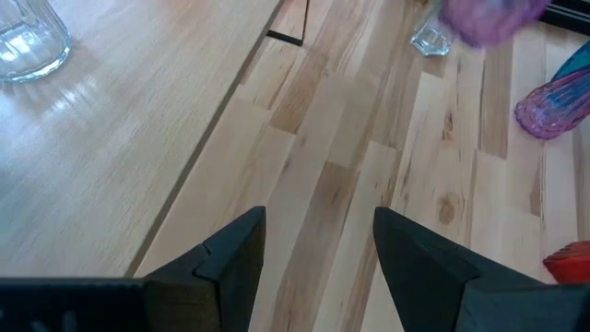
Q: Is the ribbed pink vase seen at (554, 109) to the gripper's left or to its right?
A: Right.
Q: how far till the fingertips are even with the ribbed pink vase seen at (554, 109)
A: 28.5 centimeters.
